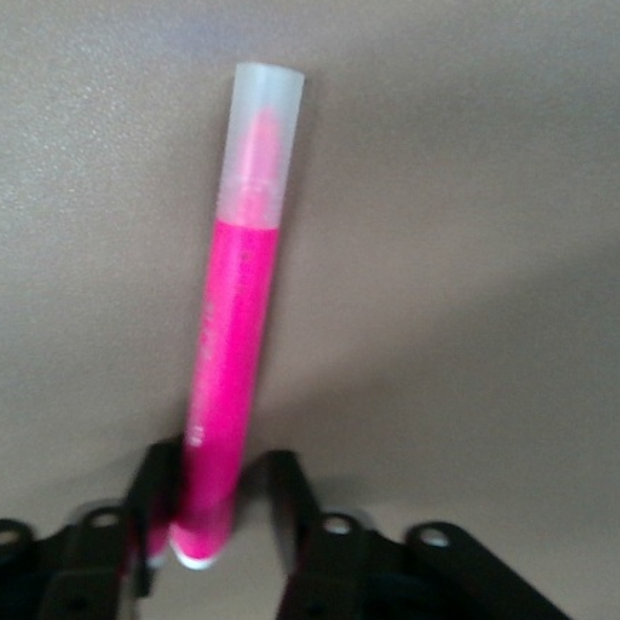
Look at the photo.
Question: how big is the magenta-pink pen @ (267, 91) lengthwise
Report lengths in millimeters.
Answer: That's around 132mm.

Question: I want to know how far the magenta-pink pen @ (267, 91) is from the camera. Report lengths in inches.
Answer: Close to 5in.

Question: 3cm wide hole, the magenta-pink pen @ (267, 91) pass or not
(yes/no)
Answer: yes

